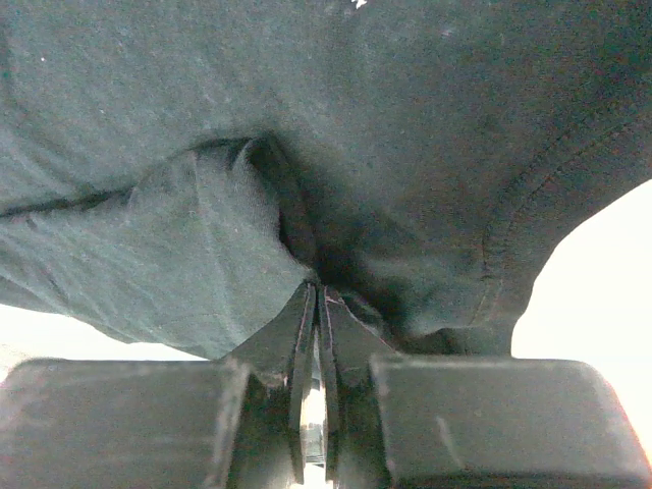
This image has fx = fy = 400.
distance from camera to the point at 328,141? ~12.5 cm
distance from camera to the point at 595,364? ~19.1 cm
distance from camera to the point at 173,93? ~13.1 cm
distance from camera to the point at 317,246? ~16.5 cm
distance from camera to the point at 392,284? ~16.7 cm
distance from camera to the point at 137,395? ~3.1 cm
